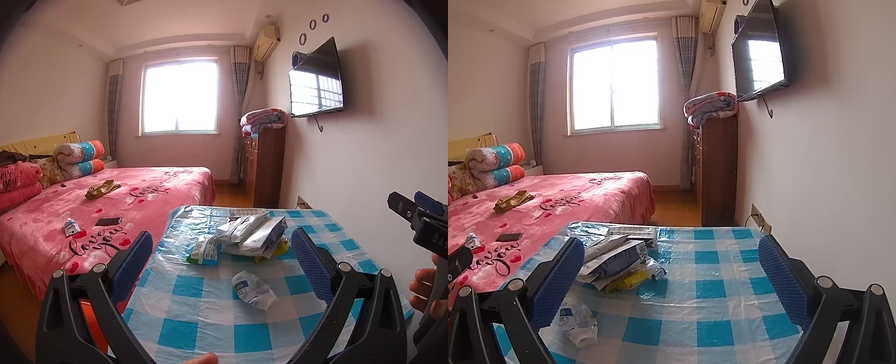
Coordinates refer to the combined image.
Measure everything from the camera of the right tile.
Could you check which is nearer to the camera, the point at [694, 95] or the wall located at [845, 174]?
the wall located at [845, 174]
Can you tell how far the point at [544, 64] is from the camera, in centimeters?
255.9 centimeters
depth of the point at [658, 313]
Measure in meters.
0.317 meters
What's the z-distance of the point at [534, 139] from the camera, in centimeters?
277.8 centimeters
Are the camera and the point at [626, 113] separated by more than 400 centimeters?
nope
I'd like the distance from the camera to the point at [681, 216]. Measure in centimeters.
210.6 centimeters
